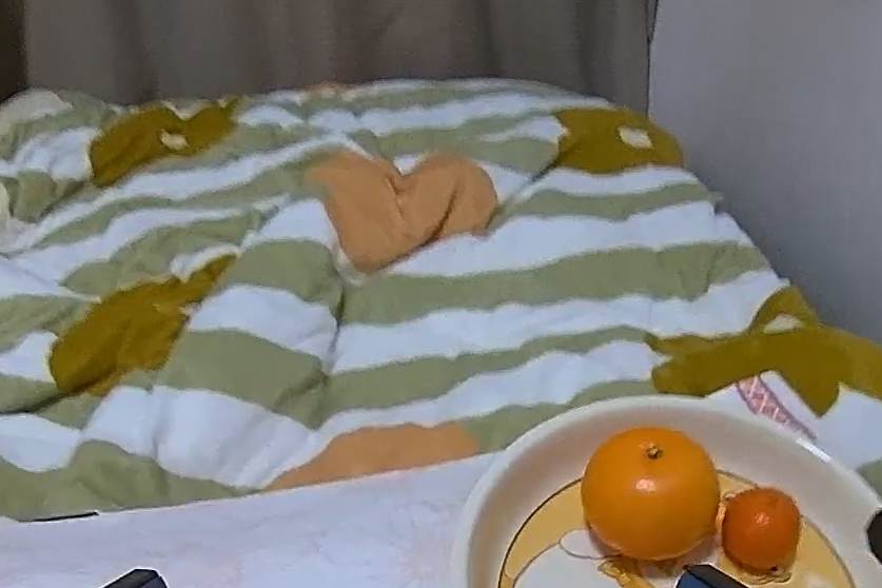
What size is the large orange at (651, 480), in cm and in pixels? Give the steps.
Physical size ≈ 5.4 cm
Endpoints: (640, 558), (660, 428)
Apparent size = √((660 − 640)² + (558 − 428)²) = 132 px
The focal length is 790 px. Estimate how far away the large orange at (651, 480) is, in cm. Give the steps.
Depth = focal length × physical size ÷ apparent size = 790 × 5.4 ÷ 132 = 32.3 cm
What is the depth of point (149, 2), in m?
1.165
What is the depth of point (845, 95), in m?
0.819
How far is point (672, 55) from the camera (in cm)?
118.5
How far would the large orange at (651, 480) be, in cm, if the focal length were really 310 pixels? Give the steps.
Depth = focal length × physical size ÷ apparent size = 310 × 5.4 ÷ 132 = 12.7 cm
